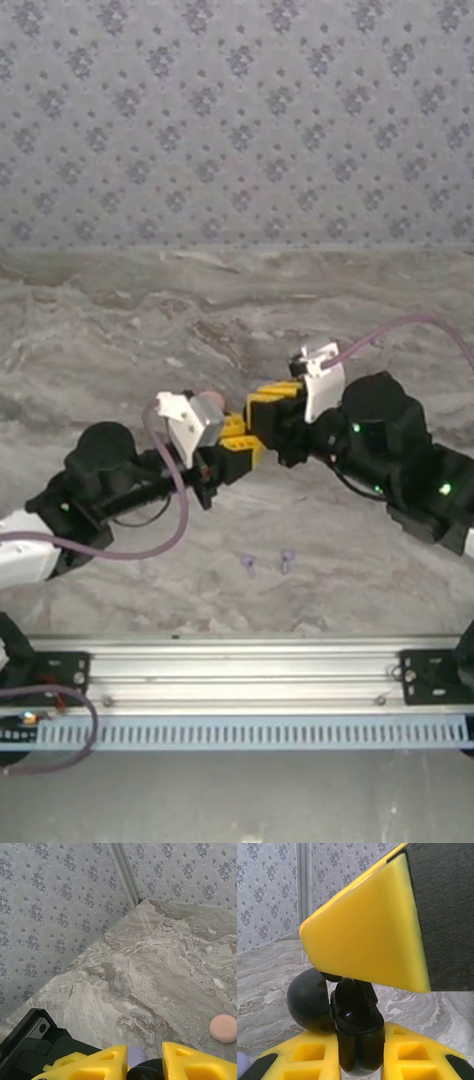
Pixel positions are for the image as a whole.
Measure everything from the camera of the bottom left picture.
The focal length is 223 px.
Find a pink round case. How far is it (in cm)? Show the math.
Pixel: (224, 1028)
Opposite edges: (224, 1014), (224, 1043)
Apparent span = 1043 - 1014 = 29 px
Actual span ≈ 4.8 cm
Depth = focal length · actual span / apparent span = 223 · 4.8 / 29 = 36.9 cm
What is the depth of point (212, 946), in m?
0.54
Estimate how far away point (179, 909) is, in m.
0.71
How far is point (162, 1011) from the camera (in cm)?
45.5
